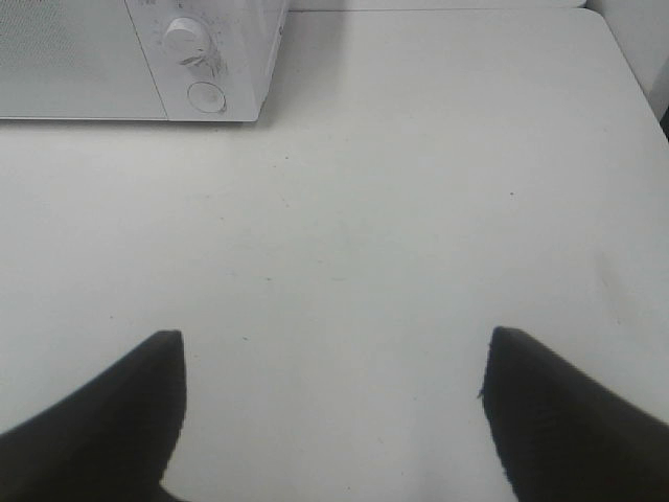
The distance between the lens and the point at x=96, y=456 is 3.1 in.
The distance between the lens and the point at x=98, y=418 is 3.1 in.
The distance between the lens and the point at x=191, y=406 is 14.2 in.
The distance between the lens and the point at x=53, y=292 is 16.7 in.
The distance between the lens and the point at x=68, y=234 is 18.2 in.
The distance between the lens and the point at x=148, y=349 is 4.0 in.
